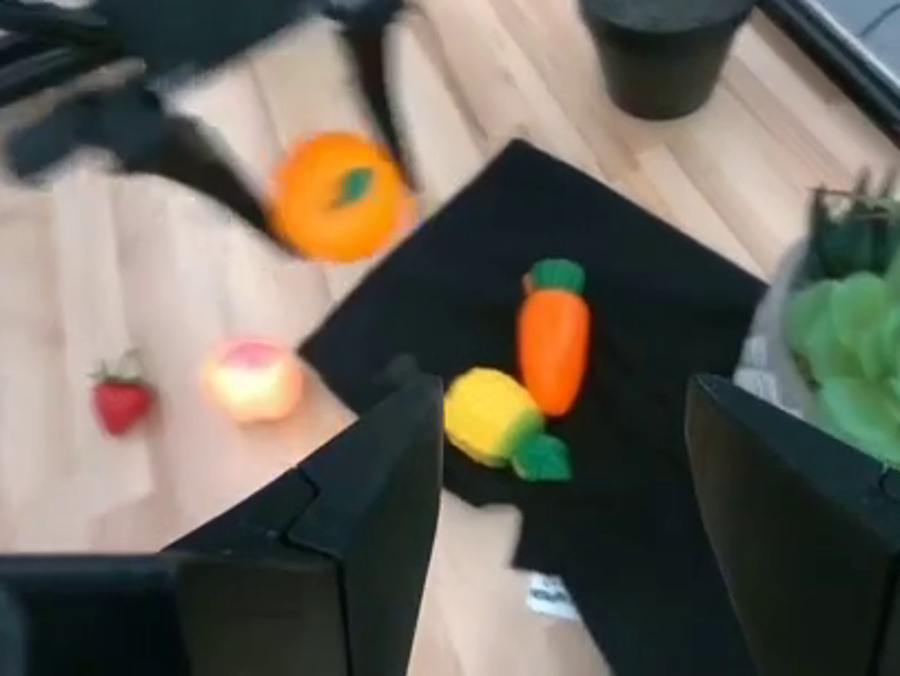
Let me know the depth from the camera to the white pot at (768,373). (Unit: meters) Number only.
0.302
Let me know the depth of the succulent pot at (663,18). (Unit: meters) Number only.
0.465
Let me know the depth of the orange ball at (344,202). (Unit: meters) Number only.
0.287
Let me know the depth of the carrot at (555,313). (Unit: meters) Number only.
0.419
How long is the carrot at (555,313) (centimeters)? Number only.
9.3
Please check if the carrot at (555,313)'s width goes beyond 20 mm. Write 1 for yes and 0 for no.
1
